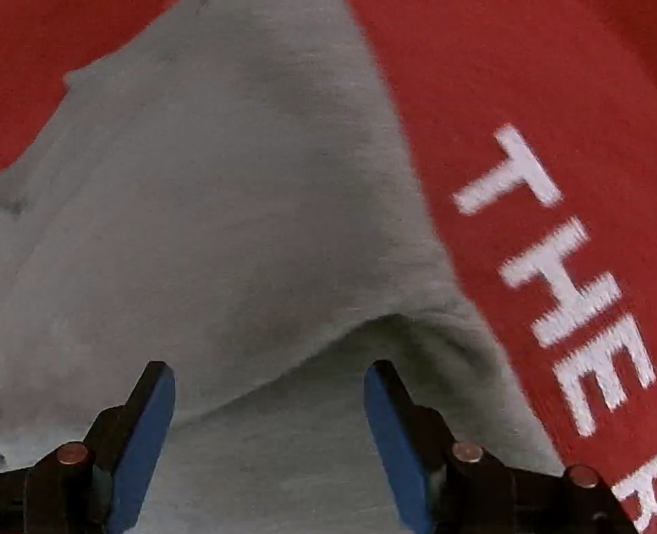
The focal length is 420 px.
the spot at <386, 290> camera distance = 5 in
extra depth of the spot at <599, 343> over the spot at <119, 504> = 2 in
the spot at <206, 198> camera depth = 7 in
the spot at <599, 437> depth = 5 in
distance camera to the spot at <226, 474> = 6 in
